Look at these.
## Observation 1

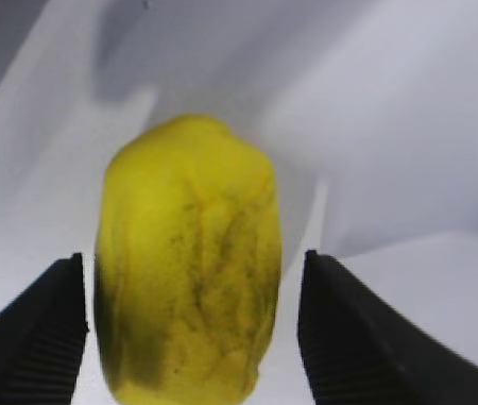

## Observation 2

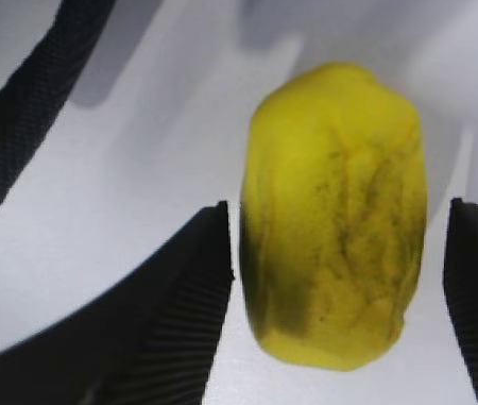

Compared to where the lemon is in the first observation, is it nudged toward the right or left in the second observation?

right

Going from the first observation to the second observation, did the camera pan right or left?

left

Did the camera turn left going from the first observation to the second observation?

yes

